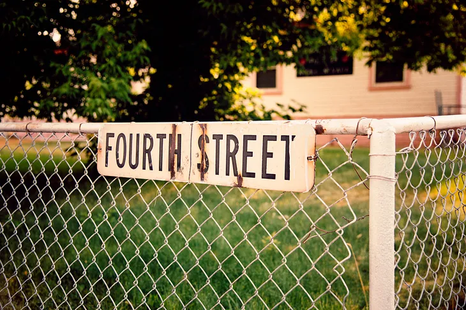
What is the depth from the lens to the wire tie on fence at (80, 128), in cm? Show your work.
Opposite edges: (82, 122), (81, 134)
Real size across the line of sight: about 5.9 cm
Apparent size = sqrt((82 - 81)^2 + (134 - 122)^2) = 12 px
Focal length: about 410 px
Depth = focal length * real size / apparent size = 410 * 5.9 / 12 = 201.6 cm
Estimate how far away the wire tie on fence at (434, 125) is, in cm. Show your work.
Opposite edges: (430, 115), (432, 130)
Real size across the line of sight: about 5.7 cm
Apparent size = sqrt((432 - 430)^2 + (130 - 115)^2) = 15 px
Depth = focal length * real size / apparent size = 410 * 5.7 / 15 = 155.8 cm
